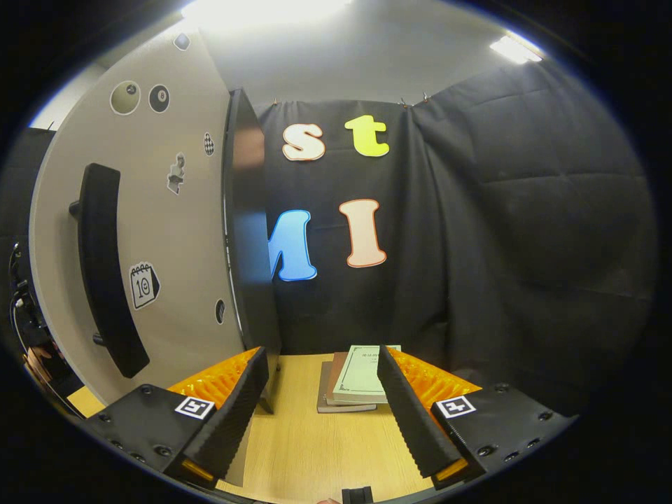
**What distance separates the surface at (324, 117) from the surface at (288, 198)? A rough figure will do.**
47cm

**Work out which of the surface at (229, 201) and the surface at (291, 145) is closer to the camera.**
the surface at (229, 201)

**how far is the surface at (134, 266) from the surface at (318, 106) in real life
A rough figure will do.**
105cm

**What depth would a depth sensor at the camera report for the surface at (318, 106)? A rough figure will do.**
82cm

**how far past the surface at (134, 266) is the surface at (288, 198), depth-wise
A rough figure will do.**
67cm

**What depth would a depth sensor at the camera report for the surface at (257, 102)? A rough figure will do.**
80cm

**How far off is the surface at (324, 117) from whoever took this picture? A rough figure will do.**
82cm

